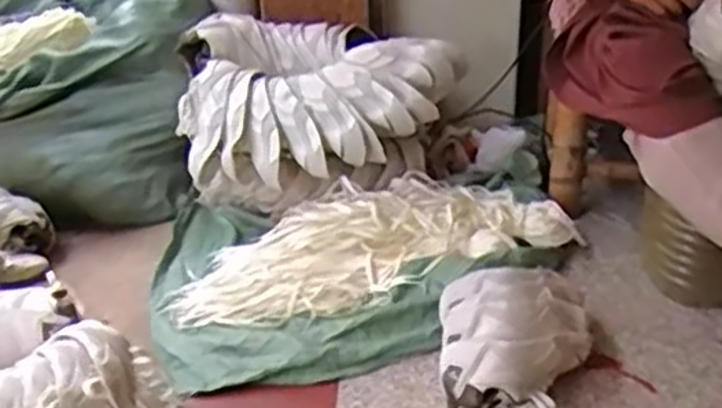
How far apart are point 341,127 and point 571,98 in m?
0.373

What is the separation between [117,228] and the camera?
6.149ft

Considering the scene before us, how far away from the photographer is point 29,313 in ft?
3.870

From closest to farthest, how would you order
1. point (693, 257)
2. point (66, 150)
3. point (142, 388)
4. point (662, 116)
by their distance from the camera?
1. point (142, 388)
2. point (662, 116)
3. point (693, 257)
4. point (66, 150)

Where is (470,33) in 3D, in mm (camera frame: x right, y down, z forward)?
(218, -339, 1831)

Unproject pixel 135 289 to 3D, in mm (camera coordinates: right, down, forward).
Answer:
(-409, 154, 1640)

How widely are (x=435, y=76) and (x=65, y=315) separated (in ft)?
2.402

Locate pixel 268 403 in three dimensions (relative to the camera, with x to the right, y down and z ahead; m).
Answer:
(-0.131, 0.281, 1.280)

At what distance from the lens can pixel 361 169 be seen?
1.567 meters

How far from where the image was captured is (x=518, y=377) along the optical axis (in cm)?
117.4

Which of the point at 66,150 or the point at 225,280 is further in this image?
the point at 66,150

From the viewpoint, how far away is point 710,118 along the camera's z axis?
126.1cm

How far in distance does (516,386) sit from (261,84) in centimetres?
68.2

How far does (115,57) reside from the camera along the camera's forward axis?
1.707m

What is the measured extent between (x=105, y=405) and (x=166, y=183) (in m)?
0.788

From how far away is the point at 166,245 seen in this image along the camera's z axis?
67.03 inches

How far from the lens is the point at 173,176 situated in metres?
1.774

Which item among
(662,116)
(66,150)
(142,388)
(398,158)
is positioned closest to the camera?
(142,388)

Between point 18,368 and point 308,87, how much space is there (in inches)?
28.01

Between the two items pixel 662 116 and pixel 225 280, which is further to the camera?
pixel 225 280

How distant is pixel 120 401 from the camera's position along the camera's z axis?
104.6cm

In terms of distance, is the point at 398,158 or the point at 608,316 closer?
the point at 608,316

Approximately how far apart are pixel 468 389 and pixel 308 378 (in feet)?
0.873
